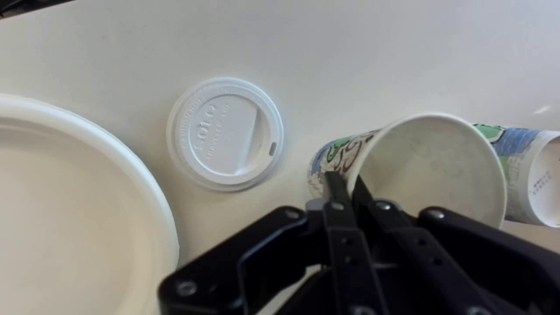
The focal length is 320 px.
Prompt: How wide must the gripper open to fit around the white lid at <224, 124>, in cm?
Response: 8.9 cm

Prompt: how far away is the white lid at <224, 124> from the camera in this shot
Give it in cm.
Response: 24.2 cm

